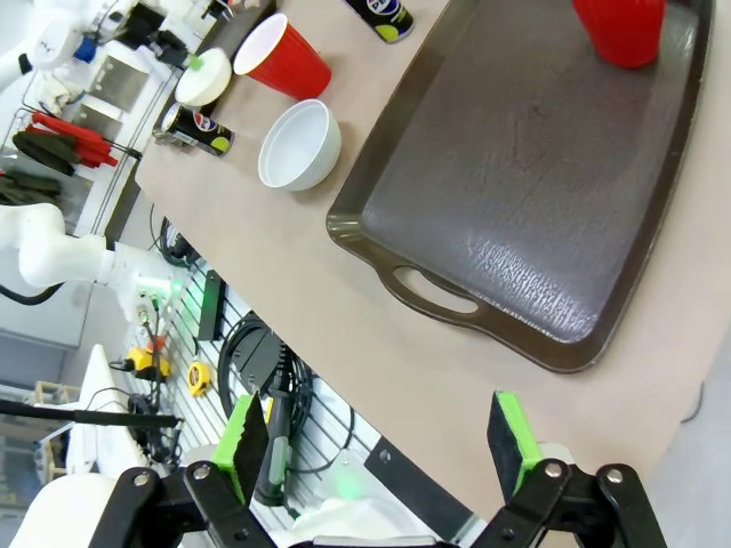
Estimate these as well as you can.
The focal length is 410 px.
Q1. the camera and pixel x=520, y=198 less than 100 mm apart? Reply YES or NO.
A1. NO

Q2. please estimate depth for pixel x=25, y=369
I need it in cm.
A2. I'd say 359.4 cm.

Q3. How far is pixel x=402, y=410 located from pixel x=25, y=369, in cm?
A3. 530.7 cm or so.

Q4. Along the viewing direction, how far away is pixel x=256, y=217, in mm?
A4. The depth is 540 mm.

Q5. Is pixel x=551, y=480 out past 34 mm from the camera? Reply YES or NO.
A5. YES

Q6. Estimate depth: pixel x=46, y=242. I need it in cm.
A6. The camera is 69.1 cm from pixel x=46, y=242.

